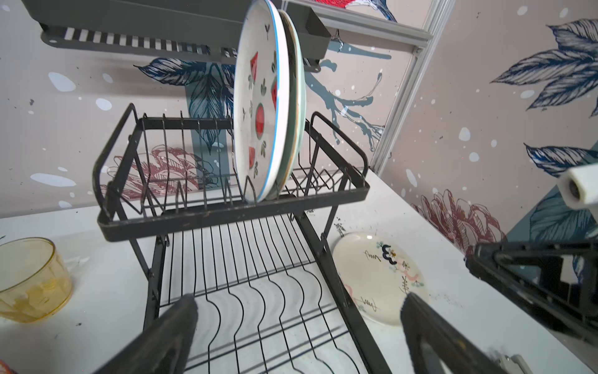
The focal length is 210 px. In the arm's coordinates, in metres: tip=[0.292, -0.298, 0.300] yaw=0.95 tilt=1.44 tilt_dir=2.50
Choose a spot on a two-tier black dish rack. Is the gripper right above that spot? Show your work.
Two-tier black dish rack: at (239, 253)
Going straight down, the gripper lands: below the image
Gap right in the image ≈ -0.068 m
Gap up in the image ≈ 0.223 m
Image right, in the arm's axes = (cos(yaw), sin(yaw)) = (cos(0.95), sin(0.95)) = (0.582, 0.813)
Image up, in the arm's axes = (-sin(yaw), cos(yaw)) = (-0.813, 0.582)
Move = gap right × image right + gap up × image up = -0.068 × (0.582, 0.813) + 0.223 × (-0.813, 0.582) = (-0.221, 0.075) m
Goal = tip + move = (0.292, -0.298) + (-0.221, 0.075) = (0.071, -0.223) m
Distance to move = √((-0.221)² + 0.075²) = 0.233 m
Lined up (within 0.02 m)? 0.233 ≥ 0.02, so no
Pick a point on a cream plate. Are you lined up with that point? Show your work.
Cream plate: at (296, 127)
Going straight down, the gripper lands: below the image
Gap right in the image ≈ -0.005 m
Gap up in the image ≈ 0.121 m
Image right, in the arm's axes = (cos(yaw), sin(yaw)) = (cos(0.95), sin(0.95)) = (0.582, 0.813)
Image up, in the arm's axes = (-sin(yaw), cos(yaw)) = (-0.813, 0.582)
Move = gap right × image right + gap up × image up = -0.005 × (0.582, 0.813) + 0.121 × (-0.813, 0.582) = (-0.101, 0.066) m
Goal = tip + move = (0.292, -0.298) + (-0.101, 0.066) = (0.191, -0.232) m
Distance to move = √((-0.101)² + 0.066²) = 0.121 m
Lined up (within 0.02 m)? 0.121 ≥ 0.02, so no
